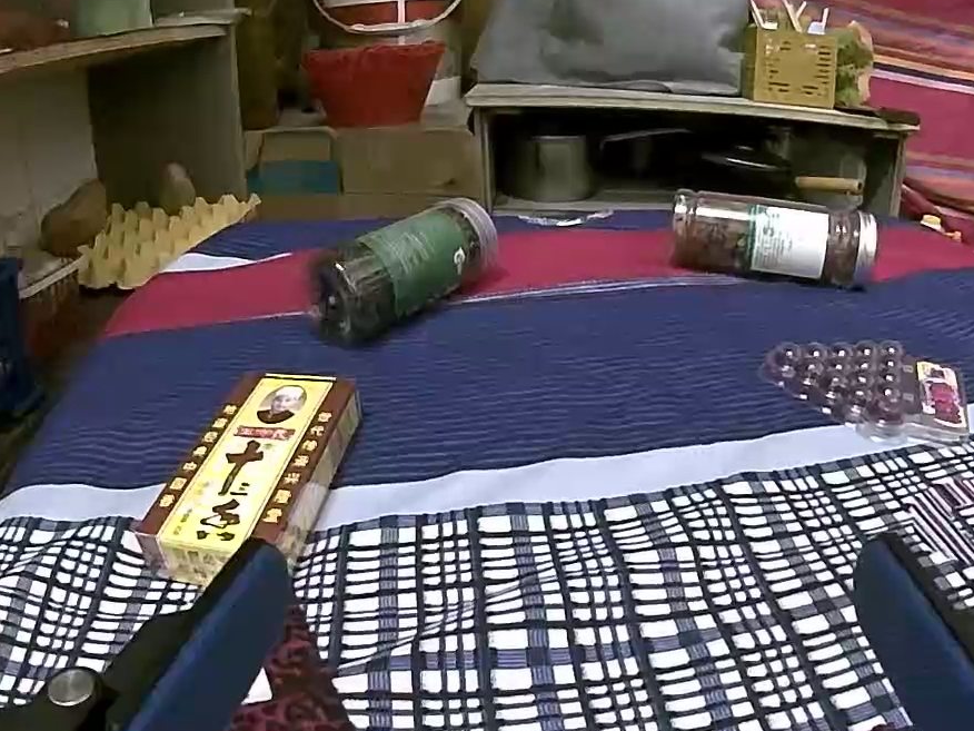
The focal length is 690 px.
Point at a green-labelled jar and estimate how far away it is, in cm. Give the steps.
Pixel: (404, 269)
Edges: (383, 225), (421, 312)
Size in the image = √((421 − 383)² + (312 − 225)²) = 95 px
Actual size ≈ 5.7 cm
Distance from the camera = focal length × actual size / size in the image = 690 × 5.7 / 95 = 41.4 cm
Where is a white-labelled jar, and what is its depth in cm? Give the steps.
Pixel: (774, 236)
Edges: (768, 278), (777, 204)
Size in the image = √((777 − 768)² + (278 − 204)²) = 75 px
Actual size ≈ 5.3 cm
Distance from the camera = focal length × actual size / size in the image = 690 × 5.3 / 75 = 48.8 cm
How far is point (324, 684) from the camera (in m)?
0.188
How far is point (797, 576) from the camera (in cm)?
23.3
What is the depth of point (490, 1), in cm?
121.6
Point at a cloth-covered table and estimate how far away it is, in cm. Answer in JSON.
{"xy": [568, 357], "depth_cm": 38.0}
